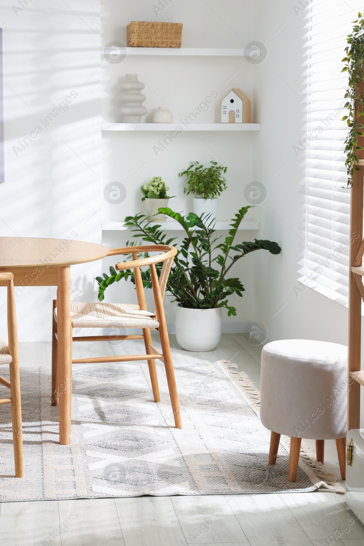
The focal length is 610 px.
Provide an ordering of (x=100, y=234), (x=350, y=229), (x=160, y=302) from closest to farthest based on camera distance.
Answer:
(x=350, y=229), (x=160, y=302), (x=100, y=234)

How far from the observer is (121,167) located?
4300 millimetres

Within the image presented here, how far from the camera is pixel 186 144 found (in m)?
4.35

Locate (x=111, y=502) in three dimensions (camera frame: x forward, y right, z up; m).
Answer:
(2.15, -0.25, -0.80)

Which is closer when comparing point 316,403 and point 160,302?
point 316,403

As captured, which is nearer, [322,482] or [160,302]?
[322,482]

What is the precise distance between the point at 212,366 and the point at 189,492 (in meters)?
1.52

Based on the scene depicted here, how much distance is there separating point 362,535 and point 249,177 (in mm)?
2941

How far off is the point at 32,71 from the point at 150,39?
792 millimetres

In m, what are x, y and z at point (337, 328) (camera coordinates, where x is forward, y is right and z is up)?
(2.95, 0.74, -0.27)

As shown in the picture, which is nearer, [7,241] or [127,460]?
[127,460]

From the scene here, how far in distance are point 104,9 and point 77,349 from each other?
7.49 feet

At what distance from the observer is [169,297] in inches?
174

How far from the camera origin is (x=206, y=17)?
4.25 metres

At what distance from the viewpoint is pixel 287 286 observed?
12.2ft

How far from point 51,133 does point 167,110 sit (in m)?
0.80

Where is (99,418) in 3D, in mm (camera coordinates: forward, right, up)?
(2870, -384, -676)

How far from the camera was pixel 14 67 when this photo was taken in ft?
12.8

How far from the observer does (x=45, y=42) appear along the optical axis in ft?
12.8

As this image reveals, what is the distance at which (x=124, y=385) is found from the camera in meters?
3.33

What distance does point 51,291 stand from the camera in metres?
4.13

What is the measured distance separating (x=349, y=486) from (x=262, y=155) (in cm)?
260

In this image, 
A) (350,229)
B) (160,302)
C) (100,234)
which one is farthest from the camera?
(100,234)
